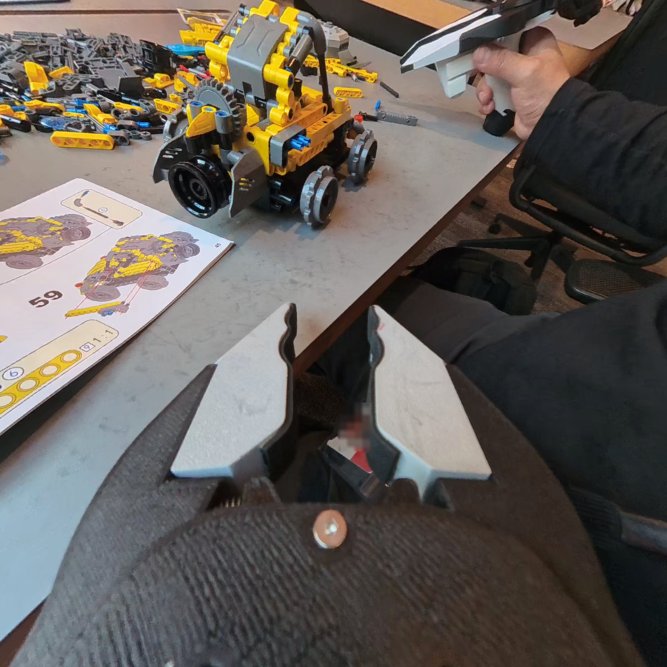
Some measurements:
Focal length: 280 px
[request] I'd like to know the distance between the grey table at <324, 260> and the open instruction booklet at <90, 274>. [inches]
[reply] Roughly 5.4 in in a straight line.
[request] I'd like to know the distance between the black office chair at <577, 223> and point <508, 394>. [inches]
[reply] Roughly 44.6 in in a straight line.
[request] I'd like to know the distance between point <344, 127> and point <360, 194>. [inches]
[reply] Roughly 2.1 in in a straight line.
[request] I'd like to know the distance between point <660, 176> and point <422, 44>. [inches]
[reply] Roughly 11.9 in in a straight line.
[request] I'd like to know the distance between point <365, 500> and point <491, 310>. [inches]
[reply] Roughly 10.1 in in a straight line.
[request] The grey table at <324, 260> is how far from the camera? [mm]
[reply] 194 mm from the camera.
